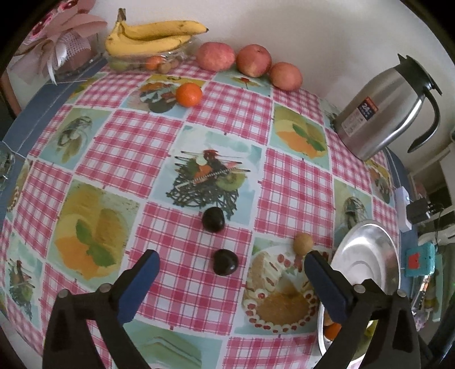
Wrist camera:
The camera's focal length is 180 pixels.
What gripper opening do I need for the dark round fruit near [225, 259]? [cm] Tell me briefly.
Answer:
Somewhere near 2.4 cm.
what is distance of the metal bowl to the camera
[cm] Tell me briefly.
Answer:
I'd say 22.1 cm.
Do you think the dark round fruit near [225, 259] or the orange near [188, 95] is closer to the camera? Tell me briefly.
Answer:
The dark round fruit is in front.
